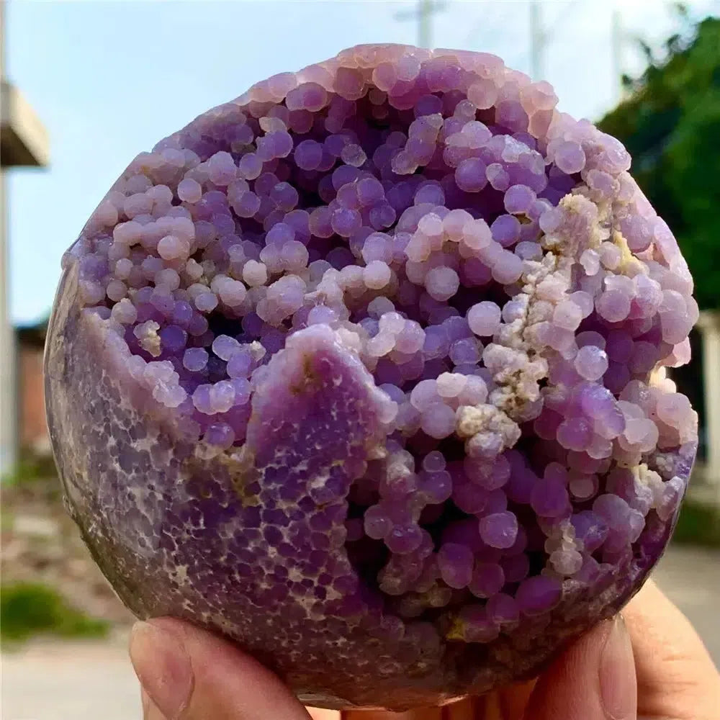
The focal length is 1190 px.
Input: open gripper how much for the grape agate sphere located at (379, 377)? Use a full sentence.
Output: The grape agate sphere located at (379, 377) has a width of 9.3 cm.
